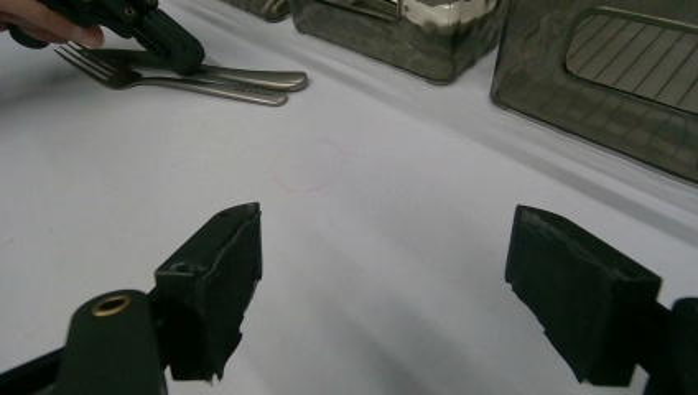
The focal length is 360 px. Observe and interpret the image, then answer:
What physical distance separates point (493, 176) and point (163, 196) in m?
0.171

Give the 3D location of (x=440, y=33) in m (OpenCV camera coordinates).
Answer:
(0.051, -0.091, 0.198)

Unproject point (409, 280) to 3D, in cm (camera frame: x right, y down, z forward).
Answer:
(2.4, 3.3, 14.4)

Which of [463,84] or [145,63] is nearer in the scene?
[463,84]

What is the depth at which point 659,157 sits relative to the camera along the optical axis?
15.7cm

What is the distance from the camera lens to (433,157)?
7.25 inches

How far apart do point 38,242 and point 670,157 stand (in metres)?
0.307

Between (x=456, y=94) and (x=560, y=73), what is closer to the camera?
(x=560, y=73)

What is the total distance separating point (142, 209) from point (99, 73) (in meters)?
0.171

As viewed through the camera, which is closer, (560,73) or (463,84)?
(560,73)

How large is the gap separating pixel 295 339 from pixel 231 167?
4.21 inches

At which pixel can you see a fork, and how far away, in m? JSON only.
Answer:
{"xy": [206, 88], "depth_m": 0.250}

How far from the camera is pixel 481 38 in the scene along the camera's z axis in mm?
220

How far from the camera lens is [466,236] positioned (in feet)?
0.502

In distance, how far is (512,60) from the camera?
17.9cm

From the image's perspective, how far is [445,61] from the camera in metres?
0.209

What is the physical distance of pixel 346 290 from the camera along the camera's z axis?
145 mm

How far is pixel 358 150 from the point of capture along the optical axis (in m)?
0.195
